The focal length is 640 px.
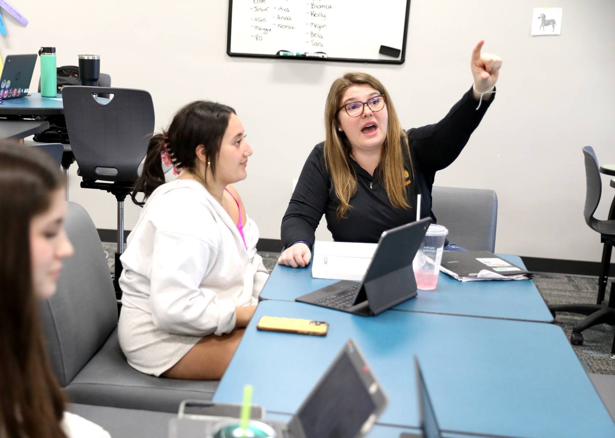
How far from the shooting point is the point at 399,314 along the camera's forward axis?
1.50 m

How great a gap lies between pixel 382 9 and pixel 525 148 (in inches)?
48.3

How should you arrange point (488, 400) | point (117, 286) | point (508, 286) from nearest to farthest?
point (488, 400), point (508, 286), point (117, 286)

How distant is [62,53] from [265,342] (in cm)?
341

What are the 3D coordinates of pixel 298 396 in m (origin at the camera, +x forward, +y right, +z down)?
(1.10, -0.02, 0.31)

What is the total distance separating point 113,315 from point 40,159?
1.11m

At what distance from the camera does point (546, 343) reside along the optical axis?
1.38 m

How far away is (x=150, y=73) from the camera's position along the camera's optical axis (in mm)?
4039

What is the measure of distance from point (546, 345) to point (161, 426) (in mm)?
849

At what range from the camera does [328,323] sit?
142cm

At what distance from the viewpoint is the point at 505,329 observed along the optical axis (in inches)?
56.9

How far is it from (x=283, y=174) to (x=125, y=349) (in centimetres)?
256

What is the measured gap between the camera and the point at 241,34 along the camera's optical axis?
12.8 ft

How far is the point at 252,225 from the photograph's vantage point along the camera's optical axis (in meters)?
2.13

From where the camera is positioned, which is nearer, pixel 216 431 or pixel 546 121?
pixel 216 431

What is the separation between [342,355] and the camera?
0.84 meters

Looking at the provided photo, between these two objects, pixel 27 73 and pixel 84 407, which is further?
pixel 27 73

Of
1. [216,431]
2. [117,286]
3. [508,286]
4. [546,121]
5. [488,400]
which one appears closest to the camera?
[216,431]

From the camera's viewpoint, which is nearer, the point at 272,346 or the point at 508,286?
the point at 272,346

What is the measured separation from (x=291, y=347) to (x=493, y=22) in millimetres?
3115

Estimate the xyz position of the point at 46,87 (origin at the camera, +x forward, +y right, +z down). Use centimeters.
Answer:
(330, -135, -68)

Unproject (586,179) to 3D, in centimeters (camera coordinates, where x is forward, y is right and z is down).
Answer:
(365, 160, -22)

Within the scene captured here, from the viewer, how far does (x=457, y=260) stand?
6.29 feet
